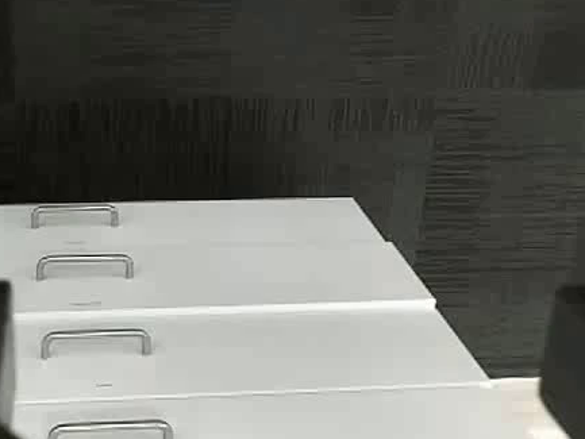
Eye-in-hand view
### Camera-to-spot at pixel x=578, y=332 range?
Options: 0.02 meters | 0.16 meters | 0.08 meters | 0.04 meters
0.16 meters

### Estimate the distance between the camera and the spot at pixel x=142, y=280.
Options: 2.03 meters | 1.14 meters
1.14 meters

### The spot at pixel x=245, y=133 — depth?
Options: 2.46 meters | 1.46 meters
1.46 meters

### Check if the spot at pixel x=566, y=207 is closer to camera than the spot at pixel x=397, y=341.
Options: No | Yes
No

